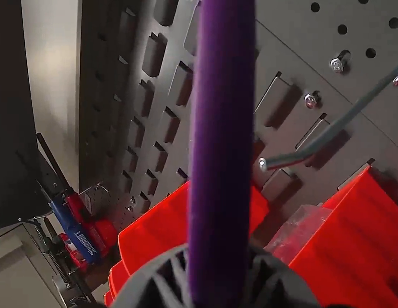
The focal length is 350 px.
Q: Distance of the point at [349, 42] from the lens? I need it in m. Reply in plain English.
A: From the viewpoint of this photo, the point at [349, 42] is 0.228 meters away.
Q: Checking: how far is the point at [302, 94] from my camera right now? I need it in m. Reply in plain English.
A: In camera coordinates, the point at [302, 94] has a depth of 0.276 meters.
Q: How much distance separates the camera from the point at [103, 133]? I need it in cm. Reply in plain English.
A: The depth of the point at [103, 133] is 60.2 centimeters.
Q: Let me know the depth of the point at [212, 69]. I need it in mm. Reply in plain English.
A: In this image, the depth of the point at [212, 69] is roughly 73 millimeters.
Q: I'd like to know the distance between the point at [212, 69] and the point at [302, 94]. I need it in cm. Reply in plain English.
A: distance from the point at [212, 69] to the point at [302, 94] is roughly 22.1 centimeters
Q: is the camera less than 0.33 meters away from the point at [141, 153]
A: no
